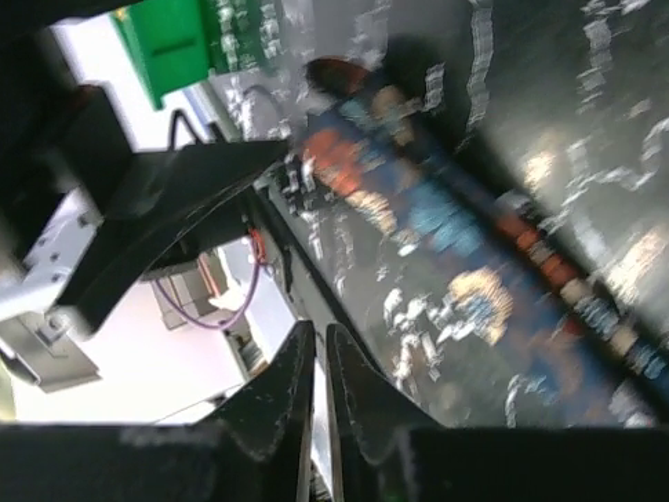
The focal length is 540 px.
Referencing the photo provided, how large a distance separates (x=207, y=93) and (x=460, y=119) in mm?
443

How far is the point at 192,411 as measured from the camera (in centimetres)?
265.1

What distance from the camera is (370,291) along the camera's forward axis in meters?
0.321

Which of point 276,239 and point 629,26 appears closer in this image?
point 629,26

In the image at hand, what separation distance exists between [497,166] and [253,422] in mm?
119

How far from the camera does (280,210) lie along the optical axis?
465 millimetres

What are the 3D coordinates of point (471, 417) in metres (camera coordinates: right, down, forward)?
(0.064, 0.078, 0.254)

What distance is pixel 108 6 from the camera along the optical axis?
170 millimetres

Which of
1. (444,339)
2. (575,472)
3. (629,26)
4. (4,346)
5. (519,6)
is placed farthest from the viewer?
(4,346)

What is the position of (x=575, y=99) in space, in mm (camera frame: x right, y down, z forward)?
(57, -36, 129)

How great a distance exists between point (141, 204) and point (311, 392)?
17.1 cm

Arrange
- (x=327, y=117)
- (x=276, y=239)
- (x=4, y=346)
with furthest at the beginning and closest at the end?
(x=4, y=346) > (x=276, y=239) > (x=327, y=117)

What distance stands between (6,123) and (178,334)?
97.97 inches

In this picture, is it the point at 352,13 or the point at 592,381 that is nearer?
the point at 592,381

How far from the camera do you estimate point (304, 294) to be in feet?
1.588

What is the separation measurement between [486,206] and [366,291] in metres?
0.164

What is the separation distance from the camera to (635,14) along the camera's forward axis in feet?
0.354

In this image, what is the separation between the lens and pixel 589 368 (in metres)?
0.144

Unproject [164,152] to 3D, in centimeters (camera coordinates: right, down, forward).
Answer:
(-8.2, -4.8, 26.0)

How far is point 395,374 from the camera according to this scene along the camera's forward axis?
0.336m

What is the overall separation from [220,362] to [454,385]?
252.2 cm

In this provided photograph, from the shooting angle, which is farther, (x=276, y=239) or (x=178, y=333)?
(x=178, y=333)

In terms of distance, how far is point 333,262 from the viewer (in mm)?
370
